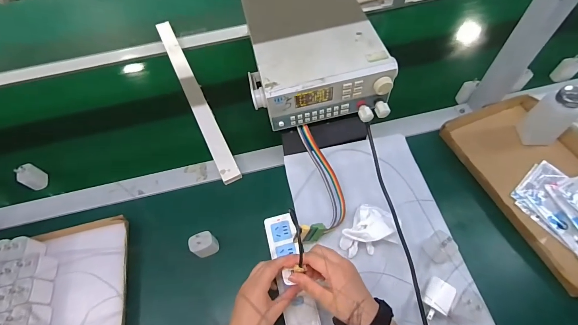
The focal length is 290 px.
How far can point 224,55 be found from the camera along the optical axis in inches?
33.81

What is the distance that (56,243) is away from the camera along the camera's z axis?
1.820 ft

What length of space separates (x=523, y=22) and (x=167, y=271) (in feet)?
2.48

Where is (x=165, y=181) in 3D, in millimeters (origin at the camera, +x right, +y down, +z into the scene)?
(-264, 40, 630)

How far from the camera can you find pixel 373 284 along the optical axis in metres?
0.50

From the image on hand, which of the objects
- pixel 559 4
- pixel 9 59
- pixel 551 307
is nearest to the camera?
pixel 559 4

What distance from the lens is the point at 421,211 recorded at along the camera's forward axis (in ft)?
1.78

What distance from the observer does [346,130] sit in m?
0.61

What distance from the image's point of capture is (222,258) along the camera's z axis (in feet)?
1.91

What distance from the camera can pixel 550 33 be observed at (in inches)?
18.71

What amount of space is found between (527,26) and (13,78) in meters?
1.24

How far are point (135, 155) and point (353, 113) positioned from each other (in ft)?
1.67

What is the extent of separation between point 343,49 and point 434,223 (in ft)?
1.12

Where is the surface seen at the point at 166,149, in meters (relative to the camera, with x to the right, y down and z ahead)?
(-0.300, -0.032, 0.724)

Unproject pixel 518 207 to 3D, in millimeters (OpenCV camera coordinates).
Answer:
(421, 84, 541)

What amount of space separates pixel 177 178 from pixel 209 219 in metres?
0.12

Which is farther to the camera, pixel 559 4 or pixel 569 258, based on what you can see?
pixel 569 258

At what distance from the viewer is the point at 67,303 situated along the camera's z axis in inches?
20.34

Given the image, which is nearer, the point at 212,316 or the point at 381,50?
the point at 381,50

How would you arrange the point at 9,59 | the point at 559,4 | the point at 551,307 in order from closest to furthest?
1. the point at 559,4
2. the point at 551,307
3. the point at 9,59

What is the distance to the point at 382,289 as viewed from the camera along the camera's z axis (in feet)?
1.60

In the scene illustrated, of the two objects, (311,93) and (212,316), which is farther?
(212,316)

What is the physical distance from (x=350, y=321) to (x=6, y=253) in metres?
0.57
